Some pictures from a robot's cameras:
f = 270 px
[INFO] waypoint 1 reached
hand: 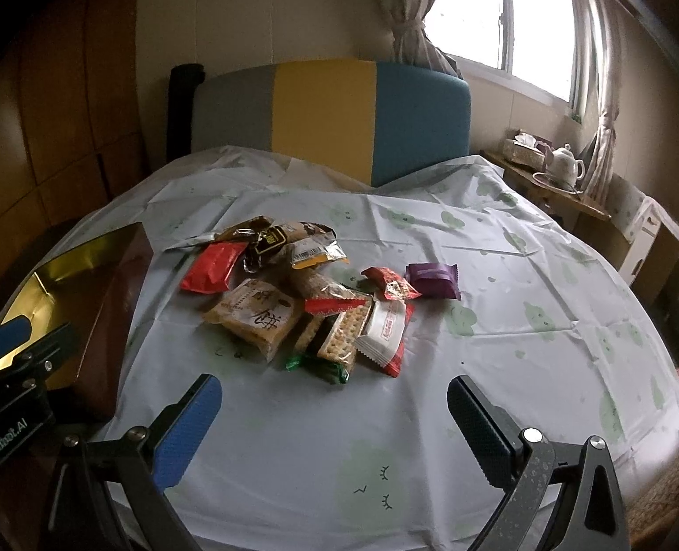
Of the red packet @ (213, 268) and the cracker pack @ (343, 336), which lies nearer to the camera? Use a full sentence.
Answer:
Of the cracker pack @ (343, 336) and the red packet @ (213, 268), the one nearer the lens is the cracker pack.
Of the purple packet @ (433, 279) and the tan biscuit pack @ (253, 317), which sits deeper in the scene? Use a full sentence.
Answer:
Of the pair the purple packet @ (433, 279) and the tan biscuit pack @ (253, 317), the one farther out is the purple packet.
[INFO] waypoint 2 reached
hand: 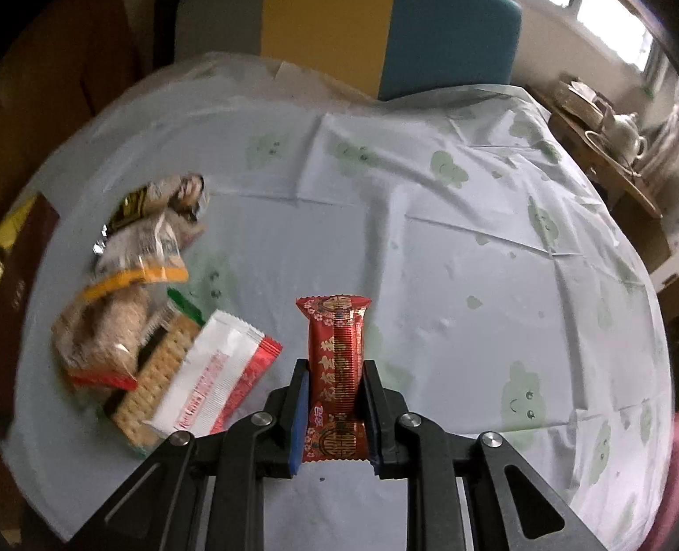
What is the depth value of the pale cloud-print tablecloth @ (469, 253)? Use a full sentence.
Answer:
The depth of the pale cloud-print tablecloth @ (469, 253) is 20.7 cm.
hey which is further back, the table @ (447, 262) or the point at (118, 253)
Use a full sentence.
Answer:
Of the table @ (447, 262) and the point at (118, 253), the camera is farther from the table @ (447, 262).
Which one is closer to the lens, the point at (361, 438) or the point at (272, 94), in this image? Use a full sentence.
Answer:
Of the two, the point at (361, 438) and the point at (272, 94), the one nearest the camera is the point at (361, 438).
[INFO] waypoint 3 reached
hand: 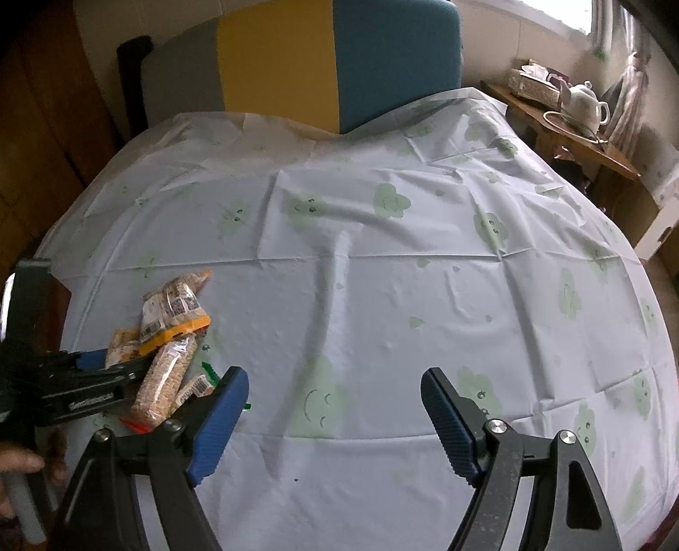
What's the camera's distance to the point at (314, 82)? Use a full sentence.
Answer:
The distance between the lens and the point at (314, 82) is 66.5 cm.
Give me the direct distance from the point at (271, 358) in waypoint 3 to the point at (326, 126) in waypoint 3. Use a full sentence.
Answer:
The estimated distance from the point at (326, 126) in waypoint 3 to the point at (271, 358) in waypoint 3 is 77.7 cm.
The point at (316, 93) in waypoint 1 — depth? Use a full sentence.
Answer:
The z-distance from the camera to the point at (316, 93) in waypoint 1 is 83.3 cm.
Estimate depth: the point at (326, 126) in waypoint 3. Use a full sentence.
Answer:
The camera is separated from the point at (326, 126) in waypoint 3 by 76.5 cm.
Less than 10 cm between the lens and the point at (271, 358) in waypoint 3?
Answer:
Nope.
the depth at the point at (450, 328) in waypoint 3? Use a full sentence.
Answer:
From where the picture was taken, the point at (450, 328) in waypoint 3 is about 21.6 cm away.
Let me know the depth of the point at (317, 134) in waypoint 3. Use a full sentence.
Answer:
The z-distance from the camera to the point at (317, 134) in waypoint 3 is 75.1 cm.
